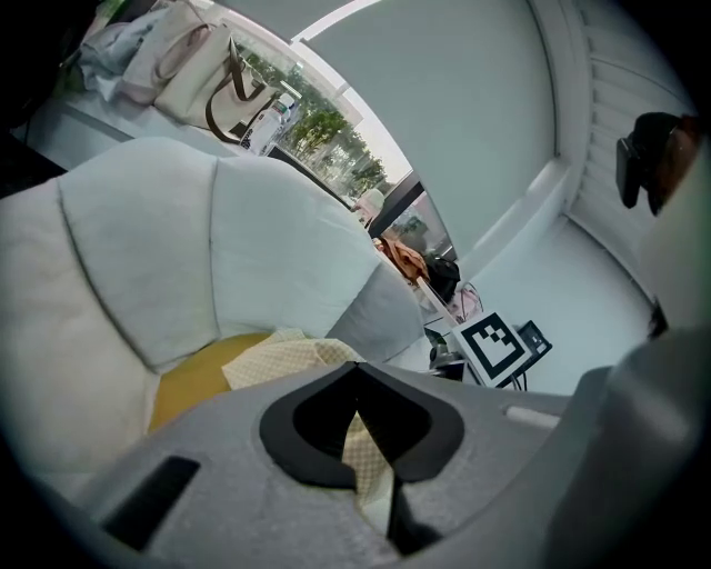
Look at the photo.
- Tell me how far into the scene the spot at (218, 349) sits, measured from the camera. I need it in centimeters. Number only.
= 21
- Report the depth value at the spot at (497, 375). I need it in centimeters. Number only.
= 11
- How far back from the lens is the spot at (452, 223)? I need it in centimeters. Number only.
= 104
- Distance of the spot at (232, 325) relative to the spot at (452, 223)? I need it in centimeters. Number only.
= 128
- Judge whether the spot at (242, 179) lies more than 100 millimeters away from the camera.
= yes
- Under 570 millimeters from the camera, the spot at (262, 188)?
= yes
